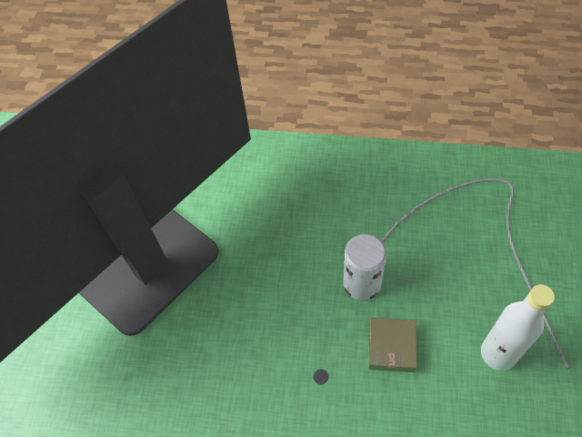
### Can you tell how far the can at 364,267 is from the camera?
91.3 cm

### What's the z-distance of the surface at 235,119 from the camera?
102.0 cm

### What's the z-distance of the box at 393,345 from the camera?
94.5 cm

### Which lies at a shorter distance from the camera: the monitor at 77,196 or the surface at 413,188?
The monitor at 77,196

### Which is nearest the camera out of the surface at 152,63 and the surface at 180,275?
The surface at 152,63

